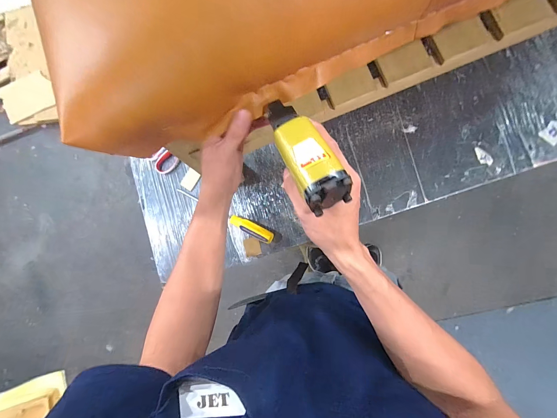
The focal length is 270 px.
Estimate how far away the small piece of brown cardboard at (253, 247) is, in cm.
66.5
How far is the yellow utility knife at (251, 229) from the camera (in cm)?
65.4
